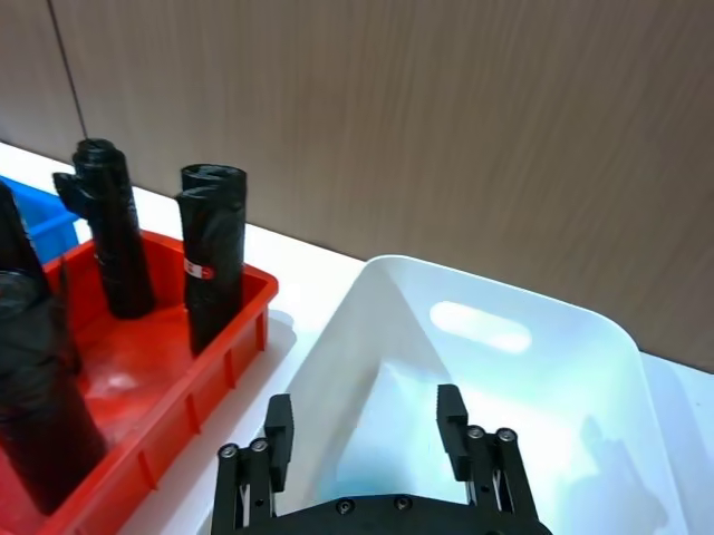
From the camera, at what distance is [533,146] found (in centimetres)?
39.4

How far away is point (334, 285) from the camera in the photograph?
49.2cm

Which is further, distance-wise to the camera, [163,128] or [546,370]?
[163,128]

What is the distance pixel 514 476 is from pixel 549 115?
33.6 centimetres

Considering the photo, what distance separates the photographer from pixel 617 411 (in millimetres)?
281

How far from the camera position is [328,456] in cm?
32.1

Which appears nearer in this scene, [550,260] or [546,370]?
[546,370]

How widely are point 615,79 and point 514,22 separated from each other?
91mm

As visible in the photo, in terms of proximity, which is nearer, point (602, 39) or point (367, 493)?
point (367, 493)

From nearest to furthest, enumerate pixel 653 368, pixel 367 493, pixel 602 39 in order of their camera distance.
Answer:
1. pixel 367 493
2. pixel 602 39
3. pixel 653 368

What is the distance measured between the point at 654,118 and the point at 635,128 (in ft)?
0.046

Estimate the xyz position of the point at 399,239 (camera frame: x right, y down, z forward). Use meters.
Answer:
(0.051, -0.033, 0.501)

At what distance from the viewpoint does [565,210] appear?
41.2 centimetres

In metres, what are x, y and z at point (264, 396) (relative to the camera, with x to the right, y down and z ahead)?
(-0.075, 0.106, 0.364)

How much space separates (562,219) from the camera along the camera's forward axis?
417 mm

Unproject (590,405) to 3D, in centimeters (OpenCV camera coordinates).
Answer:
(16.9, 9.8, 31.2)

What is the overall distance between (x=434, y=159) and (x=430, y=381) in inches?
8.42

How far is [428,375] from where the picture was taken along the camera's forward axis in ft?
1.269

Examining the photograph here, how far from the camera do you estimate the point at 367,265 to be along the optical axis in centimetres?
32.7

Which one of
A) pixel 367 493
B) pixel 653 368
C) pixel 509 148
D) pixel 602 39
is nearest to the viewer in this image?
pixel 367 493

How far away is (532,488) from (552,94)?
314 mm

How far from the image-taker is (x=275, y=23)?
0.423m

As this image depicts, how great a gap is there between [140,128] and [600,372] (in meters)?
0.573
